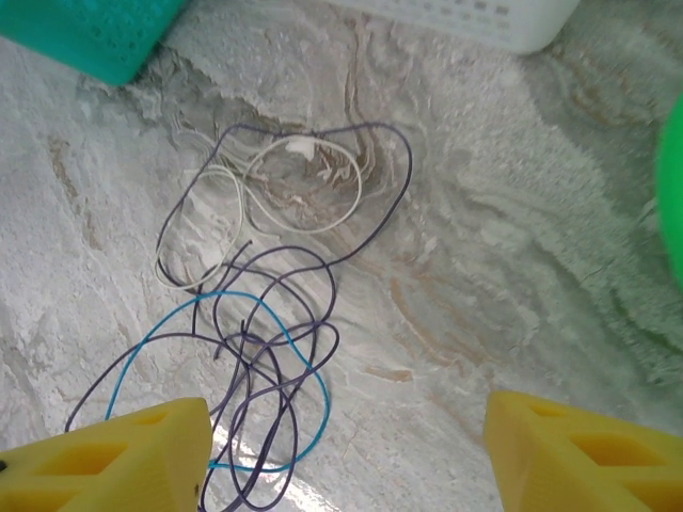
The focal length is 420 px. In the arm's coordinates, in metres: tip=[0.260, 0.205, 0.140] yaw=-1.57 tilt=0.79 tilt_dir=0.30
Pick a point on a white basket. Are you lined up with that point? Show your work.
White basket: at (515, 26)
Spot straight below the gripper: (420, 398)
Gap right in the picture ≈ 0.065 m
Gap up in the picture ≈ 0.171 m
Picture right, in the arm's axes = (cos(yaw), sin(yaw)) = (cos(-1.57), sin(-1.57)) = (0.001, -1.000)
Picture up, in the arm's axes = (-sin(yaw), cos(yaw)) = (1.000, 0.001)
Move = gap right · picture right + gap up · picture up = 0.065 · (0.001, -1.000) + 0.171 · (1.000, 0.001) = (0.171, -0.065) m
Target = tip + move = (0.260, 0.205) + (0.171, -0.065) = (0.431, 0.140) m
Distance to move = √(0.171² + (-0.065)²) = 0.183 m
Lined up (within 0.02 m)? 0.183 ≥ 0.02, so no
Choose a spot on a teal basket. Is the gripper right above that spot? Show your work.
Teal basket: at (102, 37)
Spot straight below the gripper: (420, 398)
Gap right in the picture ≈ -0.183 m
Gap up in the picture ≈ 0.230 m
Picture right, in the arm's axes = (cos(yaw), sin(yaw)) = (cos(-1.57), sin(-1.57)) = (0.001, -1.000)
Picture up, in the arm's axes = (-sin(yaw), cos(yaw)) = (1.000, 0.001)
Move = gap right · picture right + gap up · picture up = -0.183 · (0.001, -1.000) + 0.230 · (1.000, 0.001) = (0.230, 0.183) m
Target = tip + move = (0.260, 0.205) + (0.230, 0.183) = (0.490, 0.388) m
Distance to move = √(0.230² + 0.183²) = 0.294 m
Lined up (within 0.02 m)? 0.294 ≥ 0.02, so no
